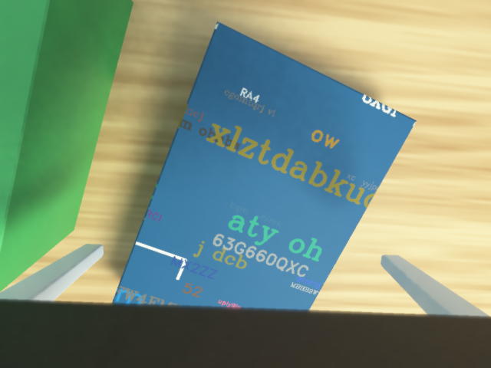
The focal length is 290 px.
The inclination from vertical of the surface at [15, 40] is 90 deg.
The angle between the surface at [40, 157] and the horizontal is 90 deg.
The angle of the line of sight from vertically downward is 16 deg.
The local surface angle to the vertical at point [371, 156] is 90 deg.
